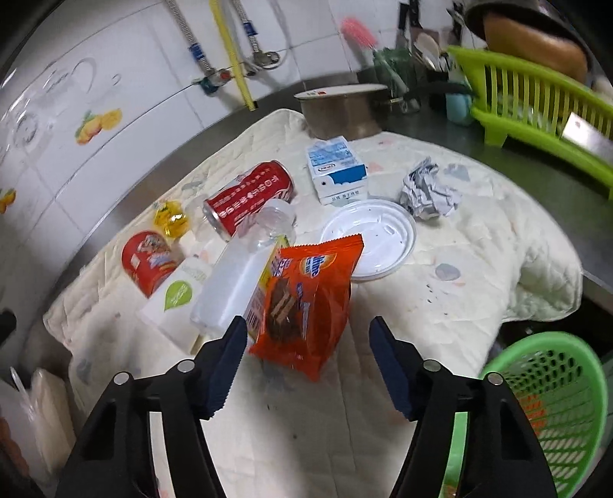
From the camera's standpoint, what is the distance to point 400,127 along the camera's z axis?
0.399m

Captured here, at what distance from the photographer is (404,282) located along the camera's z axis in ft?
0.619

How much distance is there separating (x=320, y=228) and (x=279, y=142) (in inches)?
12.75

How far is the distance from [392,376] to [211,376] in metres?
0.068

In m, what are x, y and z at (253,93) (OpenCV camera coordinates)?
(-0.124, -0.395, 0.445)

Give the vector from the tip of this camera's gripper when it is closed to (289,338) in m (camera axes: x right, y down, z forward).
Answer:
(-0.013, 0.020, 0.036)

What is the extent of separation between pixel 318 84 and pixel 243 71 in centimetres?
20.1

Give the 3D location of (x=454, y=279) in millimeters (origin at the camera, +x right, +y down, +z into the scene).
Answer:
(127, 16, 172)

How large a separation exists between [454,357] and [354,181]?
21.4cm

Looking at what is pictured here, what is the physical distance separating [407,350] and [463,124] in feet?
1.675

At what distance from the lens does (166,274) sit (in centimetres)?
22.2

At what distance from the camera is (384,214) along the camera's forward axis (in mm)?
243

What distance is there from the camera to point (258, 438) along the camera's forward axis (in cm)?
14.1

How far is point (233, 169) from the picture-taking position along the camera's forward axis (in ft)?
1.477

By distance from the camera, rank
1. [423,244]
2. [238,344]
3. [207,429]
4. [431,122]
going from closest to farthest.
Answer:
[238,344] → [207,429] → [423,244] → [431,122]

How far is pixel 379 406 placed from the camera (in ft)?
0.440

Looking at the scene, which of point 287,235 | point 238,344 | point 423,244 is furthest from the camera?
point 287,235

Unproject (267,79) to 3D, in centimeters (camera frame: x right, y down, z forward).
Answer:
(-9.3, -44.9, 45.3)

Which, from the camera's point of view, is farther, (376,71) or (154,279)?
(376,71)

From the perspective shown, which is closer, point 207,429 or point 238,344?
point 238,344

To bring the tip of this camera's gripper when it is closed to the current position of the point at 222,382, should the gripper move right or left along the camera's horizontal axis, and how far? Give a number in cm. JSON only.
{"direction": "left", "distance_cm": 3.3}

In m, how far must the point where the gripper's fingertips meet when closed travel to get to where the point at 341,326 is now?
0.039

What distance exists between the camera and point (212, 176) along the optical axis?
17.12 inches

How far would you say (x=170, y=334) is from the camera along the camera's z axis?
16.9 centimetres

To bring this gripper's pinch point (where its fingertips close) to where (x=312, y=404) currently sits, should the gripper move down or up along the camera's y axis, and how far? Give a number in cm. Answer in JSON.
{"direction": "down", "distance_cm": 6.9}

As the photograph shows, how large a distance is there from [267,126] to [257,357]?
485 millimetres

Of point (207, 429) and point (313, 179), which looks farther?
point (313, 179)
